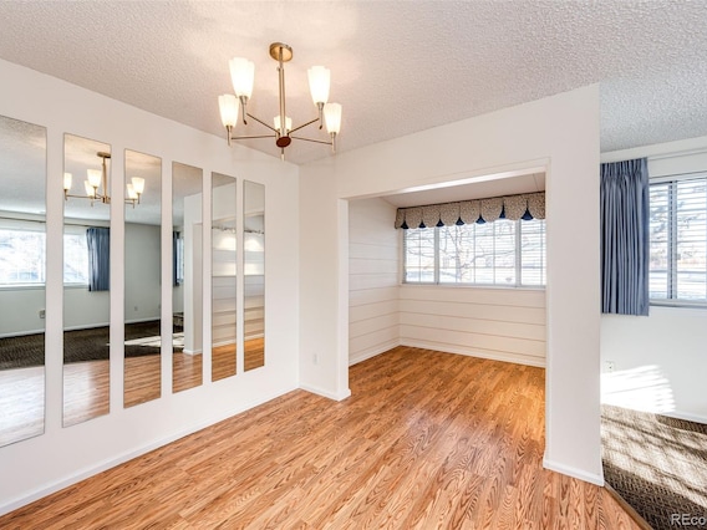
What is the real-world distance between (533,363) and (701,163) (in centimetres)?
284

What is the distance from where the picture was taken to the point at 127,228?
93.9 inches

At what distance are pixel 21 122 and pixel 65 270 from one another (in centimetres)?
92

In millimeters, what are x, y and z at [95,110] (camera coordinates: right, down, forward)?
(-1781, -1070, 2219)

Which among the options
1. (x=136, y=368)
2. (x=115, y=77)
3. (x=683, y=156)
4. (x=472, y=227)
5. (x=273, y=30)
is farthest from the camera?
(x=472, y=227)

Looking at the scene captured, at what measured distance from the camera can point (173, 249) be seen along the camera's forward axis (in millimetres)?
2645

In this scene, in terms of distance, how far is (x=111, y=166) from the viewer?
2.31 m

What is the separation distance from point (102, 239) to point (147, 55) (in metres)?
1.24

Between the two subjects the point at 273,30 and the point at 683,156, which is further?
the point at 683,156

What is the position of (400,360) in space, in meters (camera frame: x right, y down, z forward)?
(0.70, 1.41, 4.78)

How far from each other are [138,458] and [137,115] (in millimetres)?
2552

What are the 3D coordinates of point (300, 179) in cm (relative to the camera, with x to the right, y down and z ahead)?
(-62, -100, 378)

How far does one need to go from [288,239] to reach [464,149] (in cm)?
205

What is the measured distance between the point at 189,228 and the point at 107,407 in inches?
56.8

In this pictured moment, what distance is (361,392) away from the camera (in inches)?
141

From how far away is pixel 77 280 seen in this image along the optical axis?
2.15m

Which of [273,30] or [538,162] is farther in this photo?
[538,162]

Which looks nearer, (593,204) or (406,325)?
(593,204)

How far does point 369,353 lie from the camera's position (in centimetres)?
493

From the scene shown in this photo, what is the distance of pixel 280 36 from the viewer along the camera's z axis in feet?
5.48

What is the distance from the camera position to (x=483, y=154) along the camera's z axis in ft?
8.35

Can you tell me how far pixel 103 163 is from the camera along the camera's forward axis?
228cm

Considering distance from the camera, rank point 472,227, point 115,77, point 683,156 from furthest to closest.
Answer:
1. point 472,227
2. point 683,156
3. point 115,77
